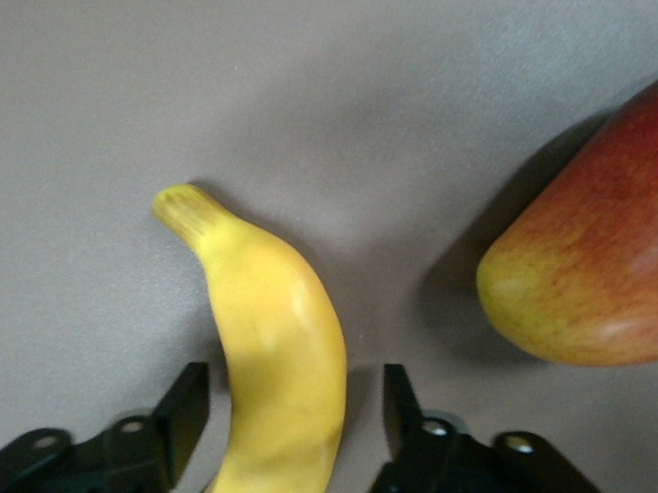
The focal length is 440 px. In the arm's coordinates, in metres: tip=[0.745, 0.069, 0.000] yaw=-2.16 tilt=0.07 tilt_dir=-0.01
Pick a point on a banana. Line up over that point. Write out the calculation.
Banana: pixel (275, 351)
Where the gripper would land: (294, 398)
Gap right in the picture ≈ -0.002 m
Gap up in the picture ≈ 0.026 m
Picture right, in the arm's axes = (cos(yaw), sin(yaw)) = (cos(-2.16), sin(-2.16)) = (-0.556, -0.831)
Picture up, in the arm's axes = (-sin(yaw), cos(yaw)) = (0.831, -0.556)
Move = gap right · picture right + gap up · picture up = -0.002 · (-0.556, -0.831) + 0.026 · (0.831, -0.556) = (0.023, -0.013) m
New position = tip + move = (0.745, 0.069) + (0.023, -0.013) = (0.768, 0.056) m
Distance to move = √(0.023² + (-0.013)²) = 0.026 m
Lined up before the move (within 0.02 m)? 0.026 ≥ 0.02, so no
